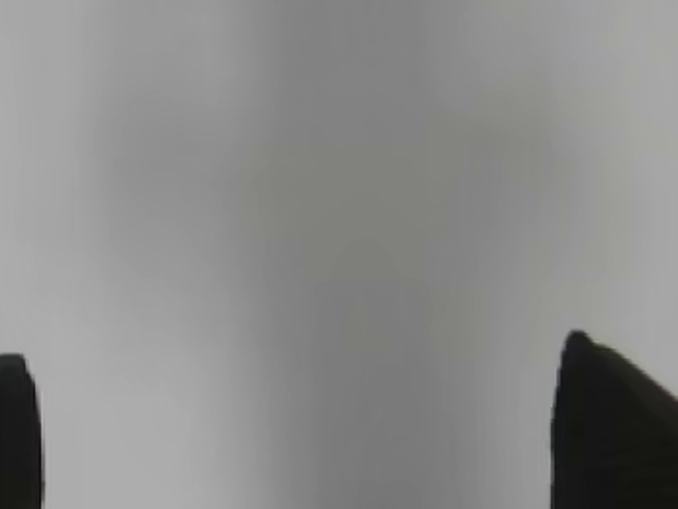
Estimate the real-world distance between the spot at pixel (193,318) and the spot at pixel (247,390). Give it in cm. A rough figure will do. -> The 3D distance between the spot at pixel (193,318) and the spot at pixel (247,390) comes to 2 centimetres.
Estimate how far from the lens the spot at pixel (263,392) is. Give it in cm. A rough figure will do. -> The z-distance from the camera to the spot at pixel (263,392) is 24 centimetres.
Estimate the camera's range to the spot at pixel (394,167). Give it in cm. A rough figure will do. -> From where the picture was taken, the spot at pixel (394,167) is about 25 centimetres away.
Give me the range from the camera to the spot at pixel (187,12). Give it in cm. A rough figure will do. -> The camera sees the spot at pixel (187,12) at a depth of 24 centimetres.
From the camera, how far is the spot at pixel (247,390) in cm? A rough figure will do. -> Relative to the camera, the spot at pixel (247,390) sits at a depth of 24 centimetres.
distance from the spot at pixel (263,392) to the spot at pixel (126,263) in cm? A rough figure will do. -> The distance separating the spot at pixel (263,392) and the spot at pixel (126,263) is roughly 5 centimetres.
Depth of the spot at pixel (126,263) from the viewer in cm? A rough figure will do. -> The spot at pixel (126,263) has a depth from the camera of 24 centimetres.
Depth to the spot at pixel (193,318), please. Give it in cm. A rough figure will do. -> The spot at pixel (193,318) sits 24 centimetres from the camera.
